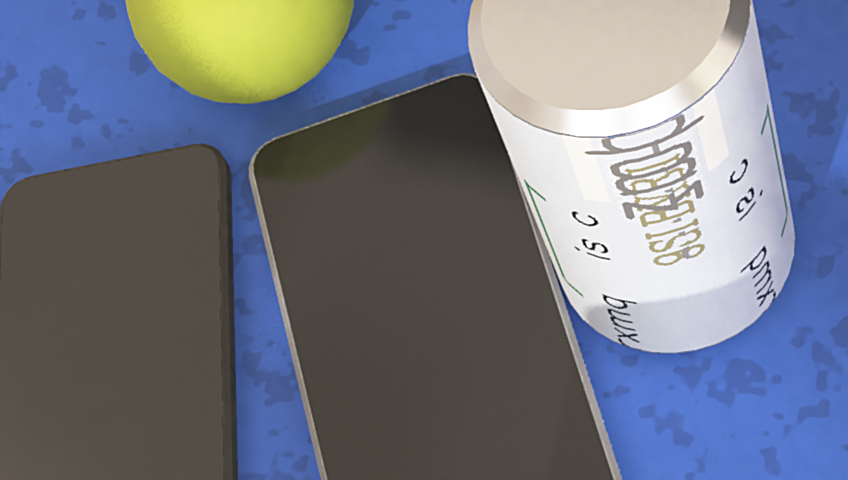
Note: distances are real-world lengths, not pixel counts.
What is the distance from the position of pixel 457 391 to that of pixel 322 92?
118mm

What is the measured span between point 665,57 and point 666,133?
0.02 meters

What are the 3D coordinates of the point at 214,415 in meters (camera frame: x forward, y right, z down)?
(0.578, -0.059, 0.049)

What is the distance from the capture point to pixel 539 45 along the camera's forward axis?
0.47 metres

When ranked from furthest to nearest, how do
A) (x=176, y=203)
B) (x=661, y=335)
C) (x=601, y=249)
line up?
(x=176, y=203), (x=661, y=335), (x=601, y=249)

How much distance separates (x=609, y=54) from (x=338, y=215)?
154 mm

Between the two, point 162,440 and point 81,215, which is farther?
point 81,215

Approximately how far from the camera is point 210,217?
611mm

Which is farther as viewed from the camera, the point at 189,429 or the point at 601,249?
the point at 189,429

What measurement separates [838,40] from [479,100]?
0.346 ft

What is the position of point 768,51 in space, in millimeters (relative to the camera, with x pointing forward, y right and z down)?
(601, 100, -55)

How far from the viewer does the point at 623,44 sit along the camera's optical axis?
1.531ft

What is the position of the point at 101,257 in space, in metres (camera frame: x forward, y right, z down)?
(0.614, -0.096, 0.005)

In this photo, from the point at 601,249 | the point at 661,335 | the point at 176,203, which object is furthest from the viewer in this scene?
the point at 176,203

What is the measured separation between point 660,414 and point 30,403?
7.15 inches

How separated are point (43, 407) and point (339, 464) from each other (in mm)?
93

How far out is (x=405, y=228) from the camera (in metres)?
0.59

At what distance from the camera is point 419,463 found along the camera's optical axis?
0.56 m

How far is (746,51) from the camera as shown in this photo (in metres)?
0.47

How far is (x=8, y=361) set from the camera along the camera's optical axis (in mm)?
604

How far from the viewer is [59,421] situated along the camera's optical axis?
590mm

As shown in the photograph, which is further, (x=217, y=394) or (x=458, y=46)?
(x=458, y=46)

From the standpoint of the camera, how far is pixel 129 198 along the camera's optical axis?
621mm
